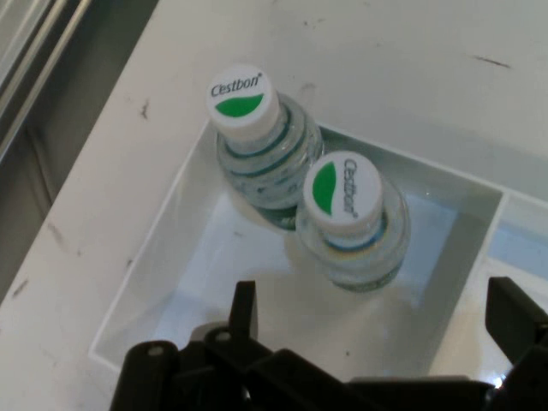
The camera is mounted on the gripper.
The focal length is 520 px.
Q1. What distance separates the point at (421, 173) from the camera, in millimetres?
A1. The camera is 331 millimetres from the point at (421, 173).

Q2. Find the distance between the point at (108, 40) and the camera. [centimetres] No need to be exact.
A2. About 73 centimetres from the camera.

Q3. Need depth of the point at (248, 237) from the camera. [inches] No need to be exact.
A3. Somewhere near 16 inches.

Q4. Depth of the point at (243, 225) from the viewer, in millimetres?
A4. Around 411 millimetres.

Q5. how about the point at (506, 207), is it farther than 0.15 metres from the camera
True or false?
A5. true

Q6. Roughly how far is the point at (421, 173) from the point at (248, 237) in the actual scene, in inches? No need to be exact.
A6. I'd say 6 inches.

